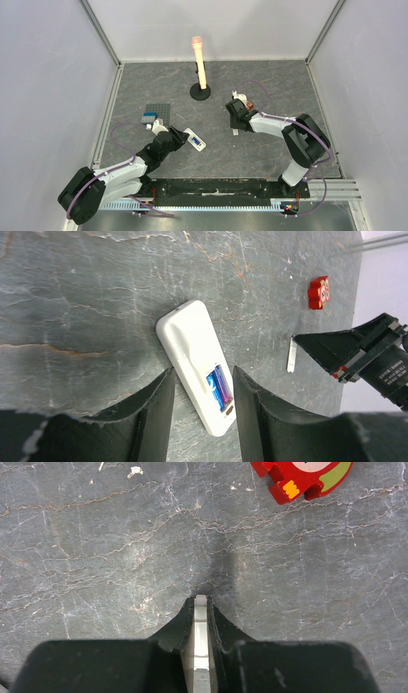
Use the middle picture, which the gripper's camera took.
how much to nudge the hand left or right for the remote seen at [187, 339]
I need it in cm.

Just about 1.3 cm to the left.

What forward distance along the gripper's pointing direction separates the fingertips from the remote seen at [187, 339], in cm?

2.8 cm or so.

